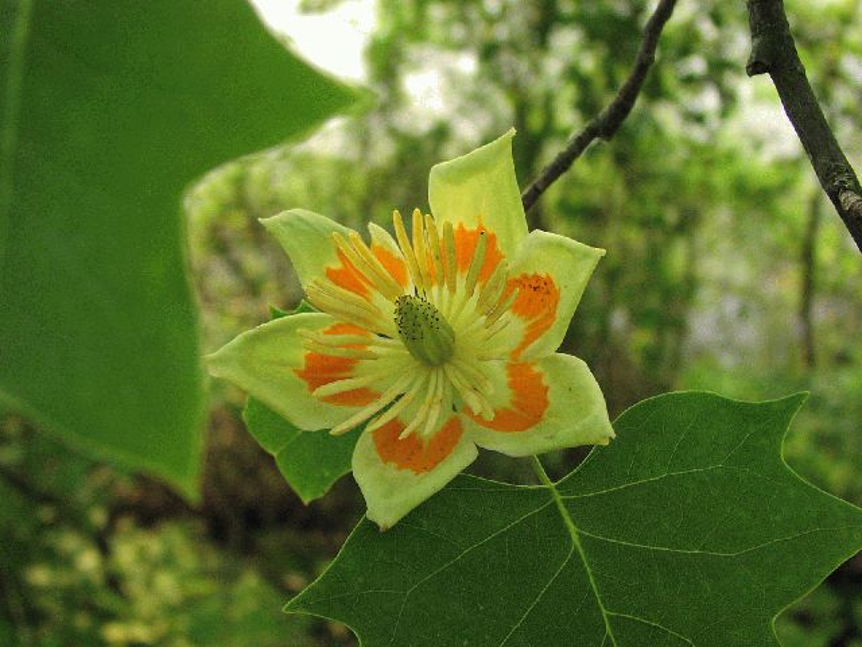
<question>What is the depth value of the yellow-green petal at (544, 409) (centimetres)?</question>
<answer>24.7 centimetres.</answer>
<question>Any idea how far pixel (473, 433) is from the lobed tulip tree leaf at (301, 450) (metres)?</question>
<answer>0.042 metres.</answer>
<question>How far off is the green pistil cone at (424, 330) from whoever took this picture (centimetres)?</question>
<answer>26.2 centimetres.</answer>
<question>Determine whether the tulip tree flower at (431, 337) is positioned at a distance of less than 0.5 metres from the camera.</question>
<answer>Yep.</answer>
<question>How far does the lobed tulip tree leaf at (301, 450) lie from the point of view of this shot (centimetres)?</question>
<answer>27.3 centimetres.</answer>
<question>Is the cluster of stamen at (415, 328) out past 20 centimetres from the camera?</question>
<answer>Yep.</answer>
